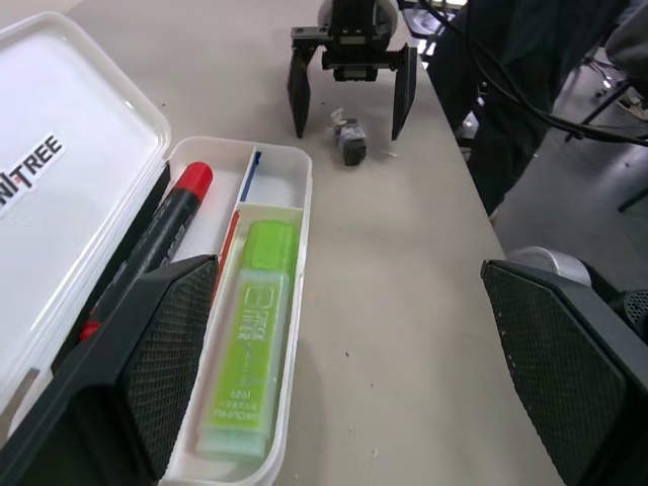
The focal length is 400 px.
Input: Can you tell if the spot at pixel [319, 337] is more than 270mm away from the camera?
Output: no
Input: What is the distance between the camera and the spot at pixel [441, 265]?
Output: around 223mm
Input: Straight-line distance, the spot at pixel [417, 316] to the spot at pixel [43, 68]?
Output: around 223mm
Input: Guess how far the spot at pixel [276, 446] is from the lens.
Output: around 138mm
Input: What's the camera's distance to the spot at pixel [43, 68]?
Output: around 194mm
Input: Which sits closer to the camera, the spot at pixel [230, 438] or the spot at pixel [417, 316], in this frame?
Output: the spot at pixel [230, 438]
